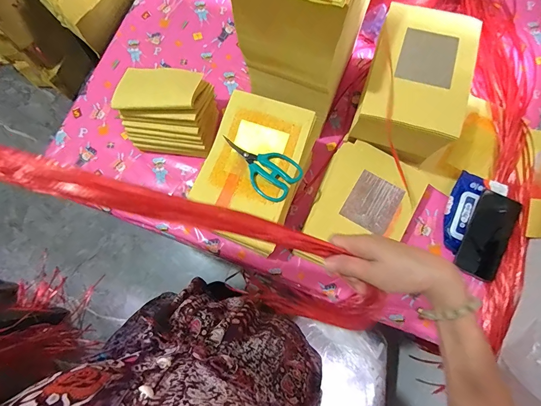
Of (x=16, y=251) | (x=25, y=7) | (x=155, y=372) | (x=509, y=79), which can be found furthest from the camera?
(x=16, y=251)

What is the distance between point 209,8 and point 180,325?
725 millimetres

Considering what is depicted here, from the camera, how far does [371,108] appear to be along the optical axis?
0.54 metres

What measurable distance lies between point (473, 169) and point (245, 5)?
0.56m

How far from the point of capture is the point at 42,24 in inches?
48.44

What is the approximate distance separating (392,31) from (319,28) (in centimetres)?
20.5

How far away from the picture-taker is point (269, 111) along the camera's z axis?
577mm

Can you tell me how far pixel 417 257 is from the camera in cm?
31.5

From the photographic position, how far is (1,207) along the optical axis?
4.739ft

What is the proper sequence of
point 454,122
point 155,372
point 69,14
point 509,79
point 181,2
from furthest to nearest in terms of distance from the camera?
point 69,14 → point 181,2 → point 509,79 → point 454,122 → point 155,372

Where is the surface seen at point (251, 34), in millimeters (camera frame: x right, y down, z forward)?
(-29, -262, 501)

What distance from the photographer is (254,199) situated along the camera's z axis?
21.75 inches

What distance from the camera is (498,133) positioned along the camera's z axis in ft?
2.22

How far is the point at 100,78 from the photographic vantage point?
2.419 ft

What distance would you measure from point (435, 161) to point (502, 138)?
0.457ft

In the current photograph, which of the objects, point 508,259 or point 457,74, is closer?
point 457,74

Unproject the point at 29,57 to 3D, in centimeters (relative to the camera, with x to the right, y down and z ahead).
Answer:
(-101.6, -61.3, 135.9)

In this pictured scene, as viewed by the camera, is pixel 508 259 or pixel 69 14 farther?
pixel 69 14

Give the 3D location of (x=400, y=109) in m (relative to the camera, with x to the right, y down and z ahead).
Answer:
(0.211, -0.152, 0.524)

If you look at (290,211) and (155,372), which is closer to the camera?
(155,372)

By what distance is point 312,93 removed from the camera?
576 millimetres

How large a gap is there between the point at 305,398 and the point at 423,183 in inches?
16.86

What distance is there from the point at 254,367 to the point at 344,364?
1.477ft
